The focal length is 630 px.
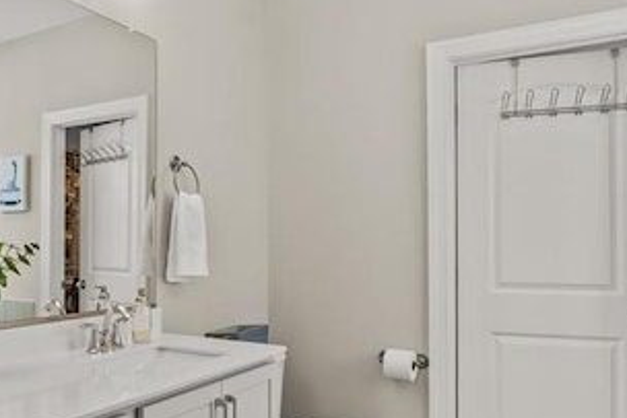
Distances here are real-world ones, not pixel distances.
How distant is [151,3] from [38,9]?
24.5 inches

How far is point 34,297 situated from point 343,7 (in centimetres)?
207

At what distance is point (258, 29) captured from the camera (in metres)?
3.25

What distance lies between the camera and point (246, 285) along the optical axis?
3.04 m

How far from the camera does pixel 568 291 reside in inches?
112

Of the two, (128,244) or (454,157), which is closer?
(128,244)

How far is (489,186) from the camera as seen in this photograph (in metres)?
2.97

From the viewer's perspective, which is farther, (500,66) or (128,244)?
(500,66)

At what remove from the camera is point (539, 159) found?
2.91 m

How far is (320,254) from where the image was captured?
3138mm

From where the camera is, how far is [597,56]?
2870mm

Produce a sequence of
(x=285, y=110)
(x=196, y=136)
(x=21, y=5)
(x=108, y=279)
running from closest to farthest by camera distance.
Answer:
(x=21, y=5) → (x=108, y=279) → (x=196, y=136) → (x=285, y=110)

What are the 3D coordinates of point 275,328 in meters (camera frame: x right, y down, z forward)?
(-0.20, 0.61, 3.21)

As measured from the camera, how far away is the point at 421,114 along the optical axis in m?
3.00

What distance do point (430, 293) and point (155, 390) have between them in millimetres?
1647

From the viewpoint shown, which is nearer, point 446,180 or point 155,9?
point 155,9

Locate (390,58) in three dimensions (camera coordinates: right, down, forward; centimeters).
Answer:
(33, -68, 308)

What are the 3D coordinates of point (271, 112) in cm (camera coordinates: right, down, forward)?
(-23, -49, 330)

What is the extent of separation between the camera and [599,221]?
2.82m

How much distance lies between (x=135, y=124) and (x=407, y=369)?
1.56 metres

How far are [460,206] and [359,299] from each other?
0.61 metres

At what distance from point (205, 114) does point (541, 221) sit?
1.48 meters

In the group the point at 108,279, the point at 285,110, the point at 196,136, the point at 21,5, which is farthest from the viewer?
the point at 285,110
